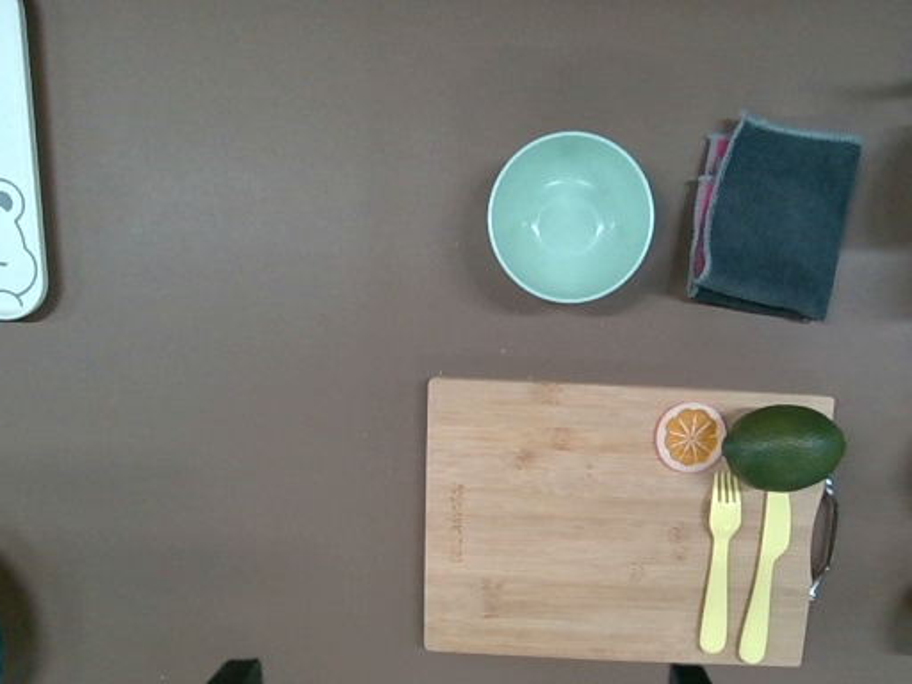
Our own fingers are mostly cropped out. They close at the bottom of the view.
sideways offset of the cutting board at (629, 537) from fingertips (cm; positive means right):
11
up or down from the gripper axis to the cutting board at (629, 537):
down
